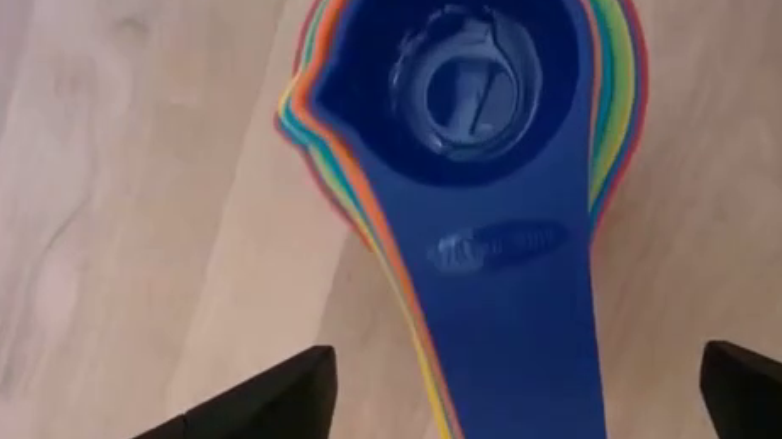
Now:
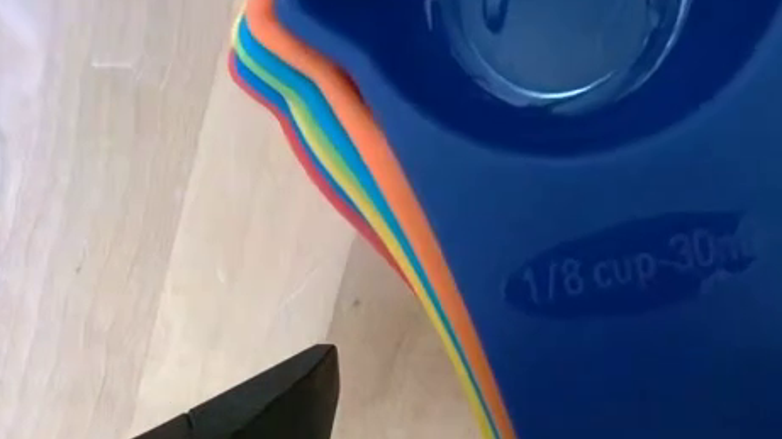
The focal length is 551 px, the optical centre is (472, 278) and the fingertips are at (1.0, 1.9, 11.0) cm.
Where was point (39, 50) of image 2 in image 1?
[126, 89]
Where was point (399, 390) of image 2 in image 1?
[375, 346]
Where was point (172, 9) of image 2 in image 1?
[223, 64]
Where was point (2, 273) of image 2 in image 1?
[88, 251]
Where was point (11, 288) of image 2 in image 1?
[94, 263]
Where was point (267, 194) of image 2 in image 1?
[287, 196]
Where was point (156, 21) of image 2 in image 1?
[211, 73]
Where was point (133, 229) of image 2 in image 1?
[189, 216]
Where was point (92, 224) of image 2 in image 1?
[159, 214]
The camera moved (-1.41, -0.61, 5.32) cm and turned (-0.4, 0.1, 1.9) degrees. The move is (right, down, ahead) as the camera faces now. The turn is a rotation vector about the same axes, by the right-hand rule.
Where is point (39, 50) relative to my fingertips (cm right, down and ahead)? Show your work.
Match in image 1: (126, 89)
Lens distortion: small
Without the rotation = (126, 89) rotated by (0.4, -0.1, -1.9) degrees = (118, 96)
Disparity in x = 118 − 39 = 79 px
Pixels from centre = 118 − 472 = -354 px
Depth = (focal length × move right − pixels from centre × move ahead) ÷ disparity = (551 × (-1.41) − (-354) × 5.32) ÷ 79 = (-776.91 − (-1883.28)) ÷ 79 = 1106.37 ÷ 79 = 14.0 cm
Right of the camera ≈ -11.2 cm
Down from the camera ≈ -5.9 cm
From the fingertips = (right, down, depth) − fingertips = (-11.2, -5.9, 14.0) − (1.0, 1.9, 11.0) = (-12.2, -7.8, 3.0) cm
Between the fingers? no
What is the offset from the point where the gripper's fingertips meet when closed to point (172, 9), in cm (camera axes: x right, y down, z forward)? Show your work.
Match in image 1: (223, 64)
Lens distortion: small
Without the rotation = (223, 64) rotated by (0.4, -0.1, -1.9) degrees = (214, 68)
Disparity in y = 68 − 9 = 59 px
Pixels from centre = 68 − 278 = -210 px
Depth = (focal length × move down − pixels from centre × move ahead) ÷ disparity = (551 × (-0.61) − (-210) × 5.32) ÷ 59 = (-336.11 − (-1117.2)) ÷ 59 = 781.09 ÷ 59 = 13.2 cm
Right of the camera ≈ -7.3 cm
Down from the camera ≈ -6.6 cm
From the fingertips = (right, down, depth) − fingertips = (-7.3, -6.6, 13.2) − (1.0, 1.9, 11.0) = (-8.3, -8.5, 2.2) cm
Between the fingers? no
